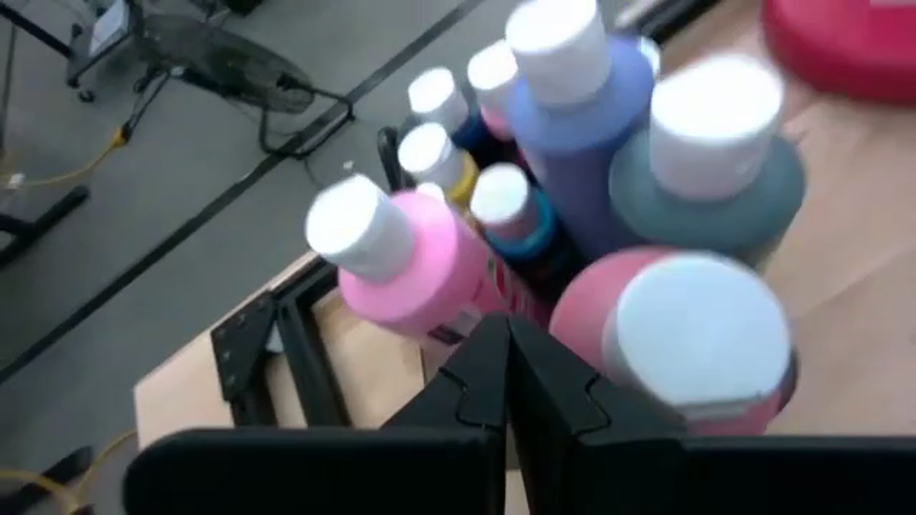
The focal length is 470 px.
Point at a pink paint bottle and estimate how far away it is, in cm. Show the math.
Position in the image: (424, 279)
Opposite edges: (367, 319), (467, 224)
Size in pixels = sqrt((467 - 367)**2 + (319 - 224)**2) = 138 px
True size ~ 4.7 cm
Distance = focal length * true size / size in pixels = 470 * 4.7 / 138 = 16.0 cm
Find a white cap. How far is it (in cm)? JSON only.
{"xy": [358, 226], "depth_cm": 13.8}
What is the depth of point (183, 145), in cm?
207.1
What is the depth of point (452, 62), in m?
1.596
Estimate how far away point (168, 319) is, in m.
1.705
